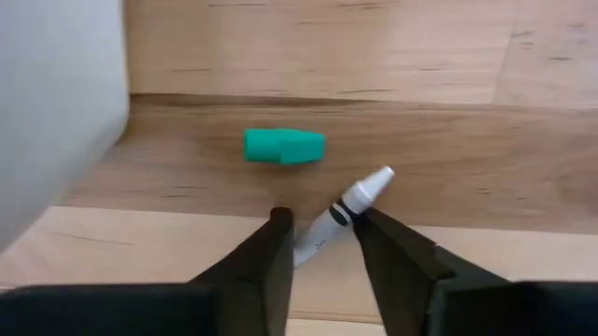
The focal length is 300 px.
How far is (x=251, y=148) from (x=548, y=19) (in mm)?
85

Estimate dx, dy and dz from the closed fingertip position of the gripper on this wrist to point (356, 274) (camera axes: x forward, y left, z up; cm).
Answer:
(0.6, -0.9, -2.2)

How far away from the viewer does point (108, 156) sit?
0.317 ft

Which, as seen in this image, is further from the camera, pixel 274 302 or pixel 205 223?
pixel 205 223

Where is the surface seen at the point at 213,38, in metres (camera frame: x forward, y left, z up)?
(0.081, 0.025, 0.035)

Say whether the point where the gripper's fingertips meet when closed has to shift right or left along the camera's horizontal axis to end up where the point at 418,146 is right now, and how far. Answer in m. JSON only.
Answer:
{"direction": "right", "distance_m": 0.024}

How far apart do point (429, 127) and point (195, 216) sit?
8.2 centimetres

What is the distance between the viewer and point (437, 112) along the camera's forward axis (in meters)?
0.088

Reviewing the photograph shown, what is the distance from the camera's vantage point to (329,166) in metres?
0.096

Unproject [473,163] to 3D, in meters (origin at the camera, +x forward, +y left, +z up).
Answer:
(0.094, -0.052, 0.001)

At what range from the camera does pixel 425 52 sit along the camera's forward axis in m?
0.081

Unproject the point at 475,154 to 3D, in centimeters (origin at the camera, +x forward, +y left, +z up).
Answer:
(9.3, -5.2, 0.4)

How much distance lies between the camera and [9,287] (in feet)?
0.401

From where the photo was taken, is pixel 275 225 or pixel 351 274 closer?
pixel 275 225

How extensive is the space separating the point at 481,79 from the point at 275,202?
7.2cm

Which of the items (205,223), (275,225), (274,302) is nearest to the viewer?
(274,302)

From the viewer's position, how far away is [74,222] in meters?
0.108

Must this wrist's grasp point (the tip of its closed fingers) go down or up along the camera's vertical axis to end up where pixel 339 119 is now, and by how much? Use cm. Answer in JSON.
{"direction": "up", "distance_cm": 3.3}

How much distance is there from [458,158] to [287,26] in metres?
0.064

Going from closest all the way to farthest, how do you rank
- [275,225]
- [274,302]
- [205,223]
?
[274,302], [275,225], [205,223]

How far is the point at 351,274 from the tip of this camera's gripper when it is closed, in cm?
2.4

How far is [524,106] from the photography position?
8.6cm

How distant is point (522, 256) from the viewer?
109mm

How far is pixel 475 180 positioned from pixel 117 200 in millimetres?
119

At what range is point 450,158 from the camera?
94 millimetres

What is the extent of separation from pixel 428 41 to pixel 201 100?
6.5cm
